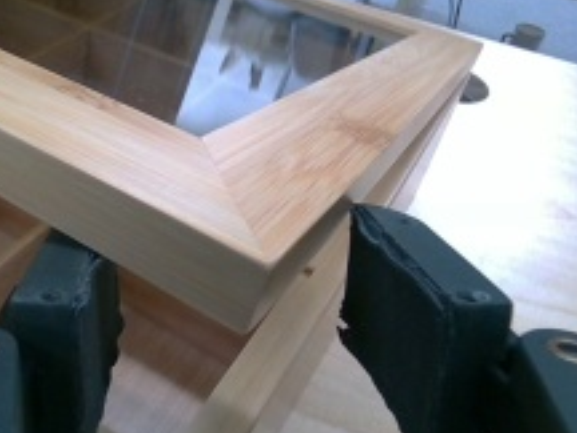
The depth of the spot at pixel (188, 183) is 84 mm.
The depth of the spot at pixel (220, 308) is 80 mm.
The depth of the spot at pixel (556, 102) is 415 mm.
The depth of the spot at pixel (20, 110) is 87 mm.
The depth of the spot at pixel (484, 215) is 317 mm.
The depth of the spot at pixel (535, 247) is 306 mm.
